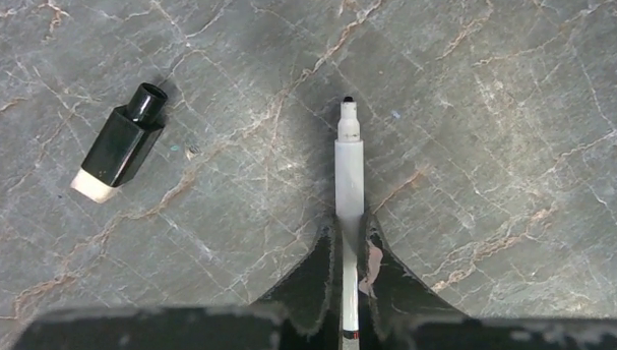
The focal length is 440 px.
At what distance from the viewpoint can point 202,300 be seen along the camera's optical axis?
0.546 ft

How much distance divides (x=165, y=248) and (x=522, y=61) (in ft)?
0.444

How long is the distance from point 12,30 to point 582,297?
21.0 cm

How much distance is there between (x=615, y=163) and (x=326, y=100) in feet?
0.317

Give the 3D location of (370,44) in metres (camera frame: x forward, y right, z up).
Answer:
(0.133, 0.019, 0.040)

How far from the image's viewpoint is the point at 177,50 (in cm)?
14.1

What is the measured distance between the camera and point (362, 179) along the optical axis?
0.458 feet

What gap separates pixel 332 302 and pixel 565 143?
0.100 meters

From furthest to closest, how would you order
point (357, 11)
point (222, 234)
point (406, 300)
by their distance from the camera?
point (222, 234) → point (357, 11) → point (406, 300)

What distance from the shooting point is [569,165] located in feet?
0.442

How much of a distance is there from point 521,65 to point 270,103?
0.079 m

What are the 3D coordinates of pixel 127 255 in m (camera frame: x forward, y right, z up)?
(0.165, -0.064, -0.029)

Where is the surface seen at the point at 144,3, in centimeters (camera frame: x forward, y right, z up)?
(13.9, -4.9, 5.2)

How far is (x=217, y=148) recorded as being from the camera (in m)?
0.149

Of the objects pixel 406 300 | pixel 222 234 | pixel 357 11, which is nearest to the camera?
pixel 406 300

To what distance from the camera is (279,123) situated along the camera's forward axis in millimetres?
144

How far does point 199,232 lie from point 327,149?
54 mm

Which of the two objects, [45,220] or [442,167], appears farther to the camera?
[45,220]

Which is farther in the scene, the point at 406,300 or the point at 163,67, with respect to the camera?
the point at 163,67

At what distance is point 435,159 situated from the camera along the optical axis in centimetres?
14.0

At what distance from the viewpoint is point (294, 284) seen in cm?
9.0

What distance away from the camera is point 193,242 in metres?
0.160
